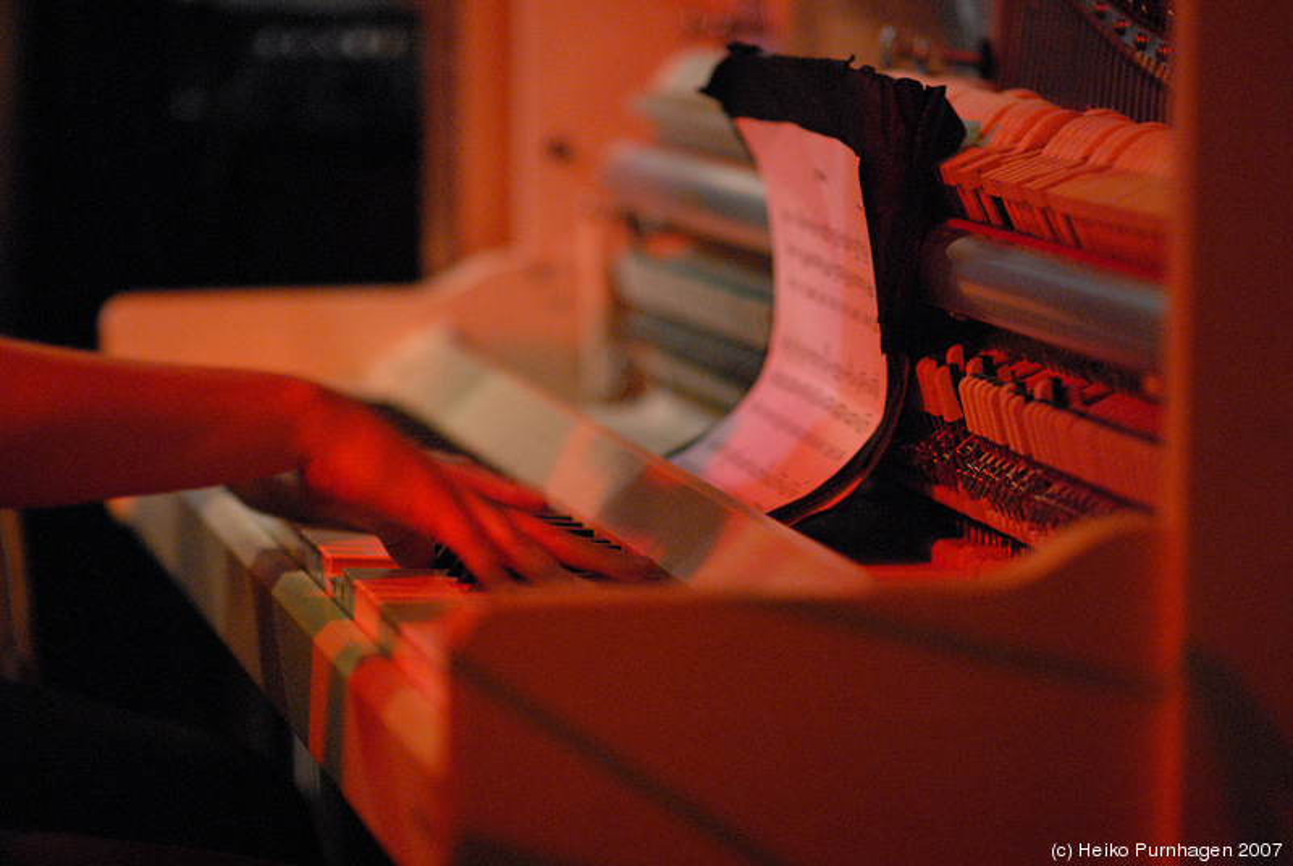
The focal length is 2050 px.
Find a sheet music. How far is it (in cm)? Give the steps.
Location: (807, 332)
Edge pixels: (781, 506), (826, 138)
Span in pixels = sqrt((826 - 781)**2 + (506 - 138)**2) = 371 px
Real span ~ 25.0 cm
Distance from the camera = focal length * real span / span in pixels = 2050 * 25.0 / 371 = 138.1 cm
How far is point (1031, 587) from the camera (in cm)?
105.2
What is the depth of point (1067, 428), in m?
1.18
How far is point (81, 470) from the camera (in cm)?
121.4
